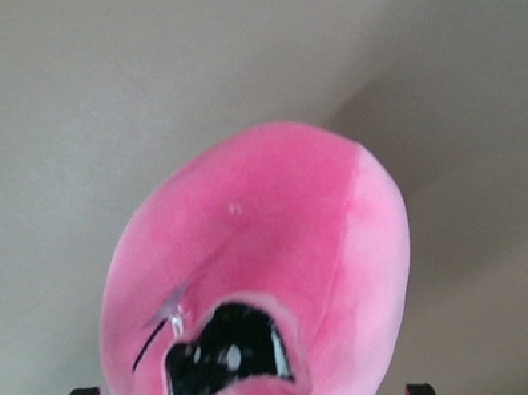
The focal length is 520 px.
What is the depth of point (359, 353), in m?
0.246
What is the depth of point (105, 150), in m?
0.552
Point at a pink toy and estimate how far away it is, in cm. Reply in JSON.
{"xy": [254, 299], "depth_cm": 21.4}
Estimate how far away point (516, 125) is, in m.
0.482
